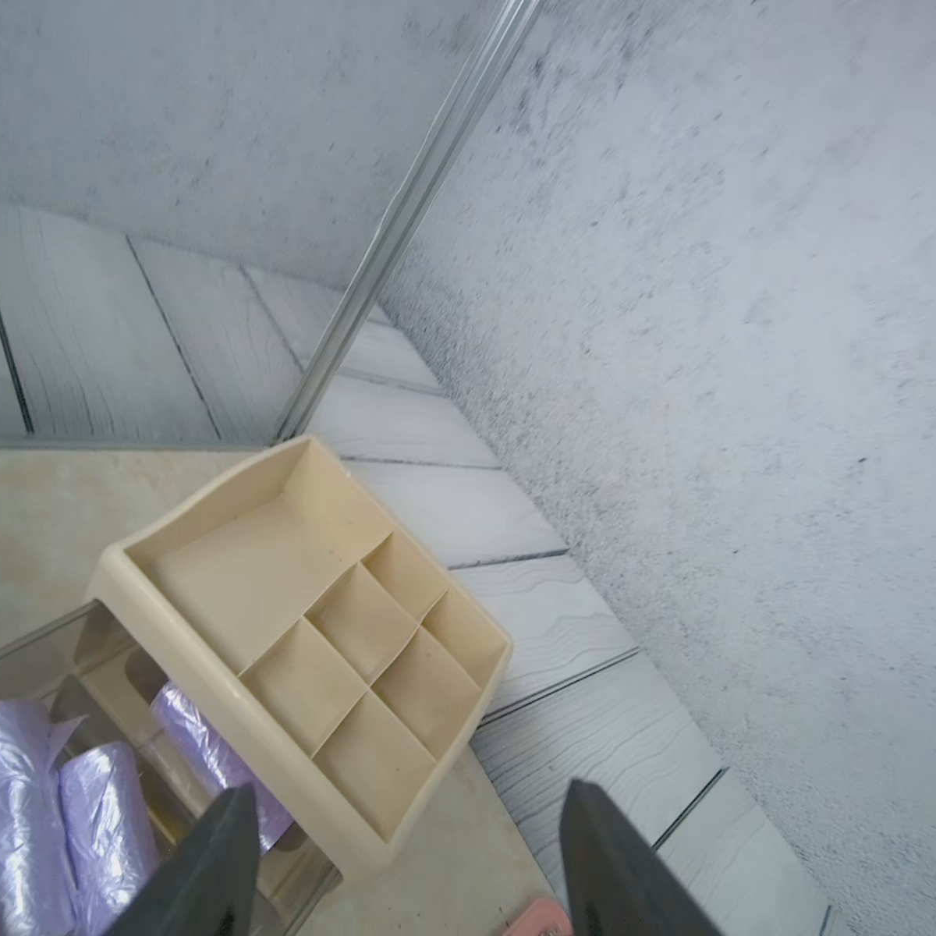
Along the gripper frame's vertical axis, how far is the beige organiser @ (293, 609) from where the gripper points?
The TCP, moving up or down in the end effector's frame to center on the beige organiser @ (293, 609), needs to go 11.3 cm down.
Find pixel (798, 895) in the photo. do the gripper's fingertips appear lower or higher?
The gripper's fingertips are higher in the photo.
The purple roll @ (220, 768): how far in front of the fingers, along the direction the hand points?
Projected onto the approach axis, the distance from the fingertips to the purple roll @ (220, 768) comes to 13.4 cm.
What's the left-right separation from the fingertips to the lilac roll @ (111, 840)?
To line the gripper up with the lilac roll @ (111, 840), it needs to move 14.2 cm to the left.
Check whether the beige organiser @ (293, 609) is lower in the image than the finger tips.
No.
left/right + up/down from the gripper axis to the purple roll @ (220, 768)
To line the gripper up with the purple roll @ (220, 768) in its own frame, it should move 11.0 cm to the left and 16.8 cm down.
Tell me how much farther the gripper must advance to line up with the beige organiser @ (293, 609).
Depth-wise, along the approach, the beige organiser lies in front of the fingers by 19.4 cm.
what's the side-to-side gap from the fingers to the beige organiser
The horizontal offset in the image from the tool tip to the beige organiser is 7.7 cm to the left.
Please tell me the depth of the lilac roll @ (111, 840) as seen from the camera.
Looking through the camera, the lilac roll @ (111, 840) is about 24.1 cm away.
